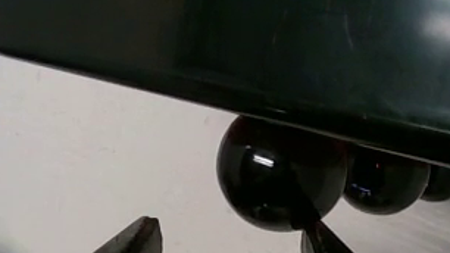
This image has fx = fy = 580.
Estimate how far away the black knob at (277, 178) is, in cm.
14.2
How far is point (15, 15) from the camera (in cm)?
14.0
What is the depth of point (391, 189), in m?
0.176
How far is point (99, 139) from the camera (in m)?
0.399
